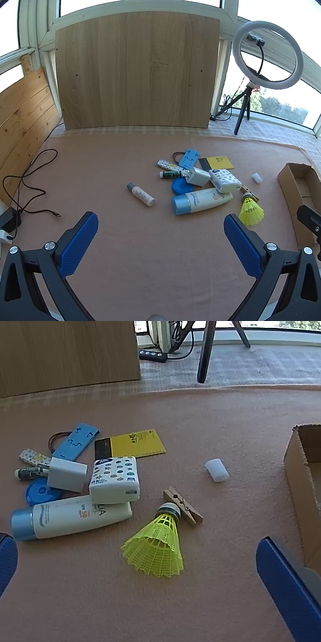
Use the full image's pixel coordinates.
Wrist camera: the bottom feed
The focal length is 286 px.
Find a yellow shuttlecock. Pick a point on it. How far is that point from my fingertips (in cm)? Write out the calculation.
Where the fingertips would meet: pixel (137, 533), depth ≈ 12.9 cm
Yellow shuttlecock: pixel (156, 542), depth ≈ 25.6 cm
Ahead = object depth − fingertip depth = 25.6 − 12.9 = 12.7 cm
Right of the fingertips ≈ 1.9 cm
Down from the fingertips ≈ 4.5 cm
Total distance = √(ahead² + right² + down²) = √(12.7² + 1.9² + 4.5²) = 13.6 cm
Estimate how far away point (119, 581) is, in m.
0.28
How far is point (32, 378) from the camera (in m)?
0.53
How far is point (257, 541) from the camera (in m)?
0.28
